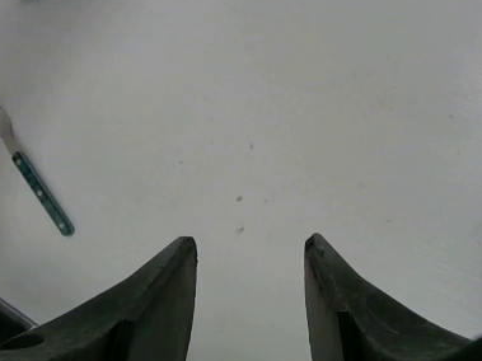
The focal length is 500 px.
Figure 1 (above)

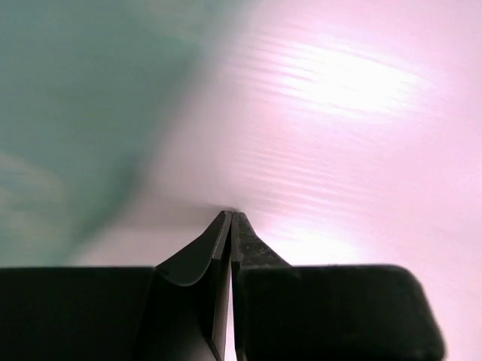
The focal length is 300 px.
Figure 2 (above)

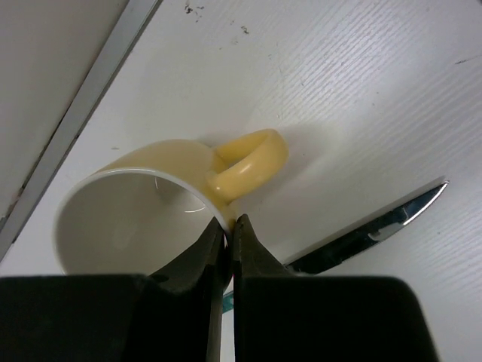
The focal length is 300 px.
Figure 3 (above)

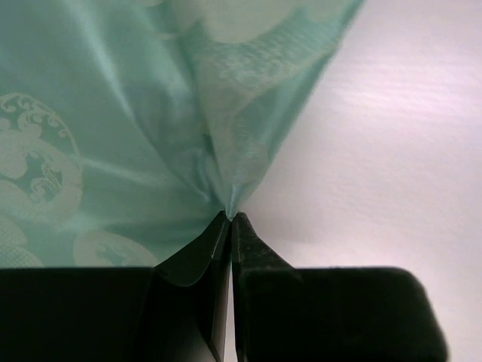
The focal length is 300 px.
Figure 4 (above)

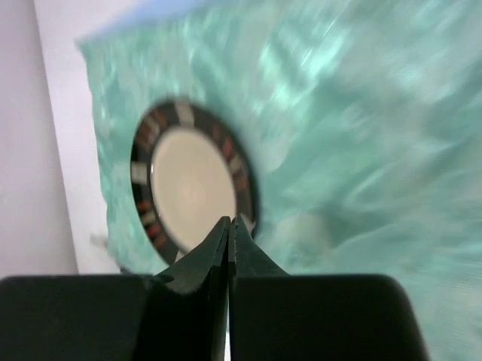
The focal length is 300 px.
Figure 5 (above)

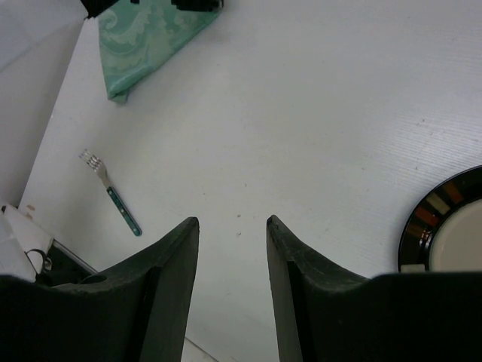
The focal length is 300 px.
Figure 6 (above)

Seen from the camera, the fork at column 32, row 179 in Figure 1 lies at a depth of 53.8 centimetres.
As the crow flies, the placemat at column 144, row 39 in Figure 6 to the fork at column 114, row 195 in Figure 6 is 29.7 centimetres.
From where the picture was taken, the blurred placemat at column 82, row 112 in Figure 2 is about 12.6 centimetres away.
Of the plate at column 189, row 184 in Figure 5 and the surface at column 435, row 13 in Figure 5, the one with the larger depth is the plate at column 189, row 184 in Figure 5.
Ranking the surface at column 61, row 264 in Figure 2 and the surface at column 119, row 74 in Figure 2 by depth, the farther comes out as the surface at column 61, row 264 in Figure 2.
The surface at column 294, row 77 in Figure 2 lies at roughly 12.9 centimetres from the camera.
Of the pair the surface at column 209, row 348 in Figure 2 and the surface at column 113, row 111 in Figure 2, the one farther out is the surface at column 113, row 111 in Figure 2.
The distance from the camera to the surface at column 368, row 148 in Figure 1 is 38.6 centimetres.
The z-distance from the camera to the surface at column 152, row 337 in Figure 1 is 9.2 centimetres.
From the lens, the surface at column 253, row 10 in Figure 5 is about 27.2 centimetres away.
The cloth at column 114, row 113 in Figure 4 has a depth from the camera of 16.2 centimetres.
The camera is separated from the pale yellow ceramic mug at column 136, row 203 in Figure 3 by 18.1 centimetres.
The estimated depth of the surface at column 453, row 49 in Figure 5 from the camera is 18.4 centimetres.
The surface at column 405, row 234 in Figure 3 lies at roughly 19.4 centimetres from the camera.
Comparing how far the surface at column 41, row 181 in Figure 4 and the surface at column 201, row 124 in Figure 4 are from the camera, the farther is the surface at column 41, row 181 in Figure 4.
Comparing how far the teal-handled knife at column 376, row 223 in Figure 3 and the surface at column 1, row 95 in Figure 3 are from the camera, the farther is the surface at column 1, row 95 in Figure 3.
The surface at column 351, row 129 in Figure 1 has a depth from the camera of 39.3 centimetres.
